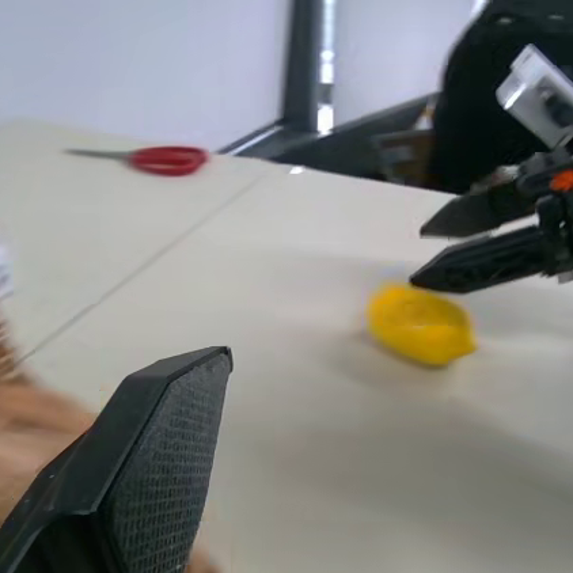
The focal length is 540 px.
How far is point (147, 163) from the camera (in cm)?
62.3
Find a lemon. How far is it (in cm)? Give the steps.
Location: (421, 327)
Opposite edges: (367, 306), (475, 347)
Size in the image = sqrt((475 - 367)^2 + (347 - 306)^2) = 116 px
Real size: about 7.4 cm
Depth = focal length * real size / size in the image = 540 * 7.4 / 116 = 34.4 cm
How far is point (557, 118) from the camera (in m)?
0.294
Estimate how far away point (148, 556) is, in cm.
6.6
